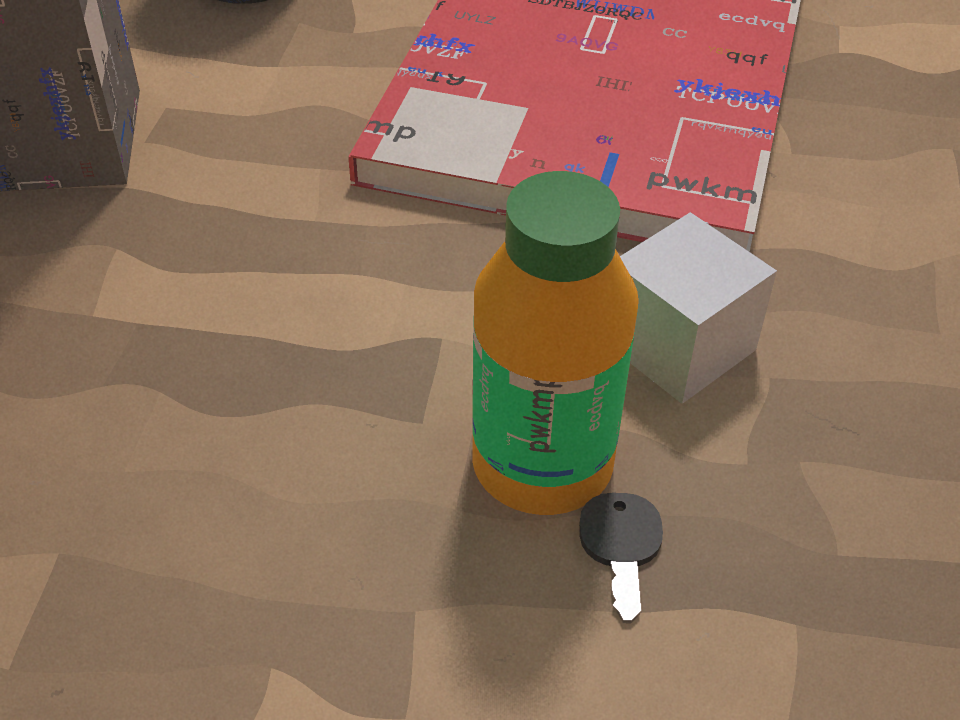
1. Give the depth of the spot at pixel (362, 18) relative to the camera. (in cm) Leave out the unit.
57.5
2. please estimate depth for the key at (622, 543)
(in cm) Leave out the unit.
37.4
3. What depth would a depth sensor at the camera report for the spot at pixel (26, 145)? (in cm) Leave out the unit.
47.2
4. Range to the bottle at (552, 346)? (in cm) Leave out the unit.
32.9
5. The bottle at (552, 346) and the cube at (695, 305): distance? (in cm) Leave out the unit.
8.3
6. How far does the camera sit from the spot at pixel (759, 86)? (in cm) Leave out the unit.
51.5
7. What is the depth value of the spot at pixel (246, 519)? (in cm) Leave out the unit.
38.2
